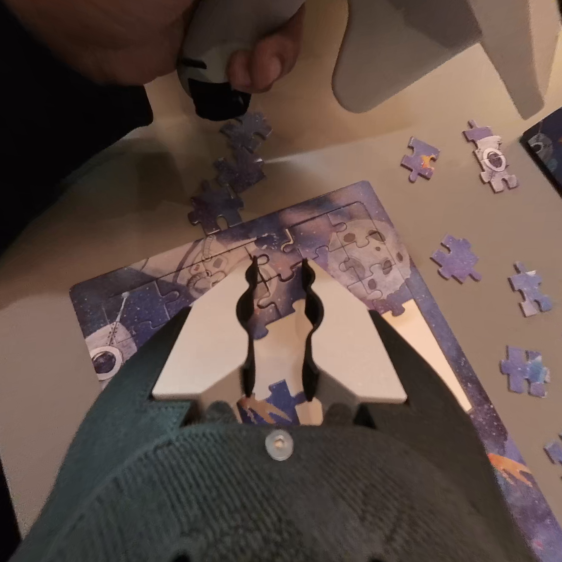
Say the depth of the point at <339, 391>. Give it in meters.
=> It's roughly 0.066 m from the lens.
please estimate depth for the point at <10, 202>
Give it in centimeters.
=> The camera is 12.3 cm from the point at <10, 202>.
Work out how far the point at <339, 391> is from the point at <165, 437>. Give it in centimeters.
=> Around 4.5 cm, point to point.
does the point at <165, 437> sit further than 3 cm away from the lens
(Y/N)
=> Y
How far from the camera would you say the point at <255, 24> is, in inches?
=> About 4.0 in.
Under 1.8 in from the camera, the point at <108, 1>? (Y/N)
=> N
